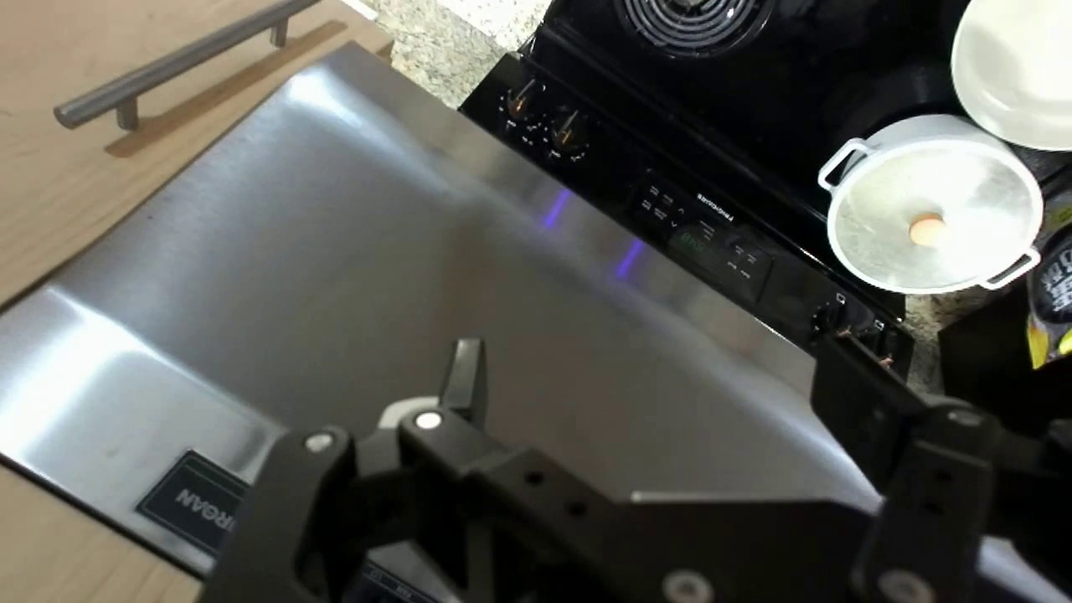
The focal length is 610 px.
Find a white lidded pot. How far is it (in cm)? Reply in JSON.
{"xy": [934, 204], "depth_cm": 84.5}
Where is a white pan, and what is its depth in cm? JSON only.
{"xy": [1023, 66], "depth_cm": 78.6}
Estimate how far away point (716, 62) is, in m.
0.929
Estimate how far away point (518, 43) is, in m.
1.088
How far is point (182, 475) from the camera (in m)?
0.259
